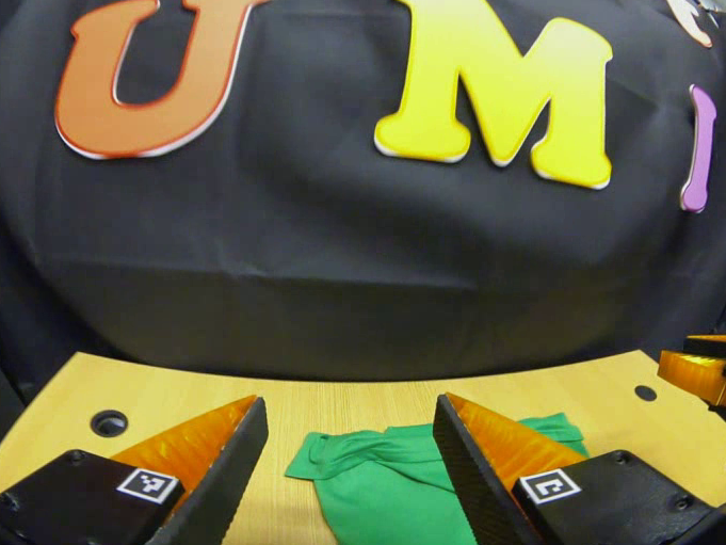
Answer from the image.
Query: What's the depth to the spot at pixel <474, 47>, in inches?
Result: 11.9 in
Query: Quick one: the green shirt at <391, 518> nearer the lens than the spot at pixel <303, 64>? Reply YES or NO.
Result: YES
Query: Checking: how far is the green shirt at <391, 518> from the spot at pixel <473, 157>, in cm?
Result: 43.1 cm
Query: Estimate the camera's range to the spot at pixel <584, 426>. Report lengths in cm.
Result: 34.8 cm
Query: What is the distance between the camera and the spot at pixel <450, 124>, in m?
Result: 0.338 m
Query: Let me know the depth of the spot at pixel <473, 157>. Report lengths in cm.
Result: 35.6 cm
